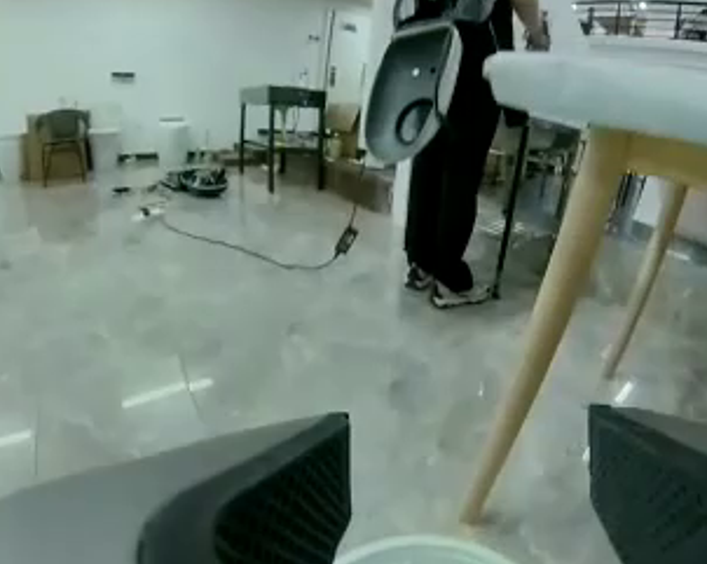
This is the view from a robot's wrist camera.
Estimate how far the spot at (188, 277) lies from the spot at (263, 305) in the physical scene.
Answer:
About 0.41 meters
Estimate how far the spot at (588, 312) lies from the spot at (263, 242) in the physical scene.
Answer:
About 1.59 meters
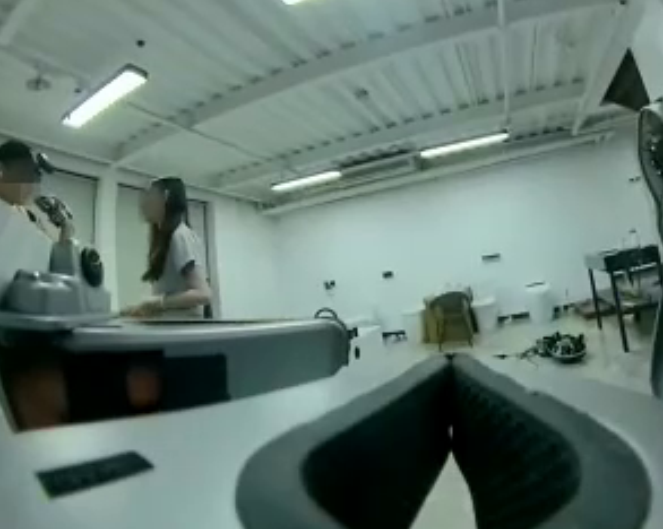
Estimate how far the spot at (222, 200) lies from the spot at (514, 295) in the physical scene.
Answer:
About 4.62 meters
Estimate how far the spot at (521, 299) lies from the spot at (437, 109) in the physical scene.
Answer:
About 2.81 meters
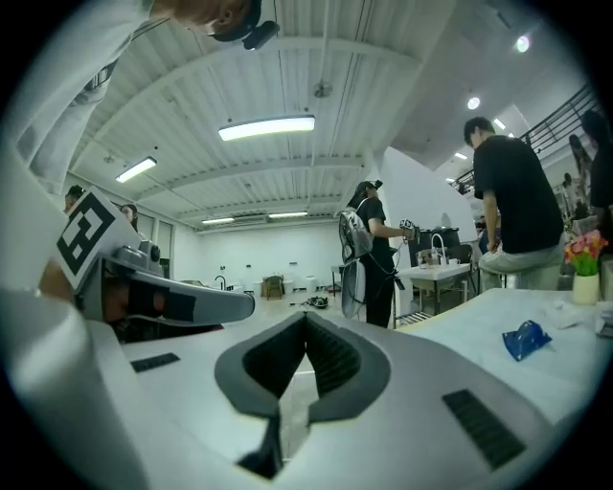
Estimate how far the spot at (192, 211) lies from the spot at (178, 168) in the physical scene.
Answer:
About 2.22 meters
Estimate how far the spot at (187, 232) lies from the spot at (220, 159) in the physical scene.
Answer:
About 3.57 meters
